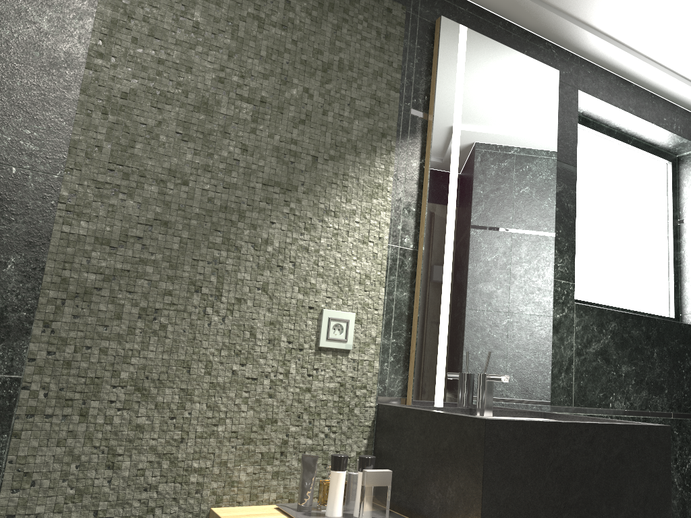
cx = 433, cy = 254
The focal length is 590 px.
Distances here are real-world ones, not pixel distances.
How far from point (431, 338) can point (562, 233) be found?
0.90 meters

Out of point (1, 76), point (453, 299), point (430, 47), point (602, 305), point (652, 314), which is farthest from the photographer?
point (652, 314)

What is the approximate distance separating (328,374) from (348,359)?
0.09 metres

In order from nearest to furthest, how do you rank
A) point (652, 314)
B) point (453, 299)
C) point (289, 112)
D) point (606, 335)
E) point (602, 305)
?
point (289, 112) → point (453, 299) → point (606, 335) → point (602, 305) → point (652, 314)

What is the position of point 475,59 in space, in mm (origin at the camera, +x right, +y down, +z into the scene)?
(178, -833, 2518)

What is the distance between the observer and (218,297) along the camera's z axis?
1840 millimetres

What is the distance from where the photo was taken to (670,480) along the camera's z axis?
196 cm

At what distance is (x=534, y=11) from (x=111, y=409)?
2277 millimetres

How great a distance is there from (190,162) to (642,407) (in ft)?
7.49

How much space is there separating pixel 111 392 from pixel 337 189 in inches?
37.5

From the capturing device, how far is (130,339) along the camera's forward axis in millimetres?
1688

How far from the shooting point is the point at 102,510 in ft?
5.23

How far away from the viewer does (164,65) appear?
1.85 meters

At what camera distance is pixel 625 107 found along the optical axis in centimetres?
313

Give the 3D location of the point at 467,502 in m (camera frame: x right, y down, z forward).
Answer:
(0.09, 0.66, 1.58)

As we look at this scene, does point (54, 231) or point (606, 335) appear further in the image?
point (606, 335)

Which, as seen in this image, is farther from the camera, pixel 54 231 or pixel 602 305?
pixel 602 305

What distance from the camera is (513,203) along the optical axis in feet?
8.27

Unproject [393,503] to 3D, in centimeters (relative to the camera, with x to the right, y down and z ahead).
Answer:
(-13, 80, 189)

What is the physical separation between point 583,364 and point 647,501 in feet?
2.79

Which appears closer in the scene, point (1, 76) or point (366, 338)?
point (1, 76)

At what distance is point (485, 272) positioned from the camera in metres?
2.38

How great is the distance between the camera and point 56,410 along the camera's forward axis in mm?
1567
